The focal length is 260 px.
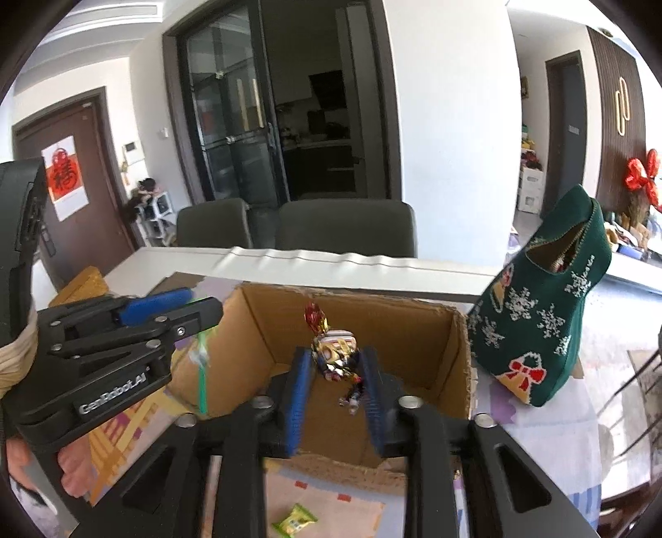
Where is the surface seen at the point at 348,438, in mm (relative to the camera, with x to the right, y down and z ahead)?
(15, 176, 255)

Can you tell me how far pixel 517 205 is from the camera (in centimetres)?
253.8

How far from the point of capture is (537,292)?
195mm

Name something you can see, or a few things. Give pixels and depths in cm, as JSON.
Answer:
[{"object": "blurred gold-foil candy", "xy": [334, 351], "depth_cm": 11.7}]

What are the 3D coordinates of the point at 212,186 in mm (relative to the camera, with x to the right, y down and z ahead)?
(-931, -745, 1672)

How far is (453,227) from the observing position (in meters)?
1.21

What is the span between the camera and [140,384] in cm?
6.7

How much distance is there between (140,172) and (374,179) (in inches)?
77.58

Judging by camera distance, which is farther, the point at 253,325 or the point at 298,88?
the point at 298,88

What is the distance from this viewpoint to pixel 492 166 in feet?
3.09

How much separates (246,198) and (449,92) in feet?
4.77

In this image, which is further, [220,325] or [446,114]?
[446,114]

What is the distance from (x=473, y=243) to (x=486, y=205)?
23.0 cm

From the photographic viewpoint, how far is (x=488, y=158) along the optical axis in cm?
92.9

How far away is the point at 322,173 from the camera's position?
3214 mm

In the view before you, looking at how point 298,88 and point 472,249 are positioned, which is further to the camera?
point 298,88

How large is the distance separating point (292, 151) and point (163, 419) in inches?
139.03

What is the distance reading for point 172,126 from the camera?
4.333 ft
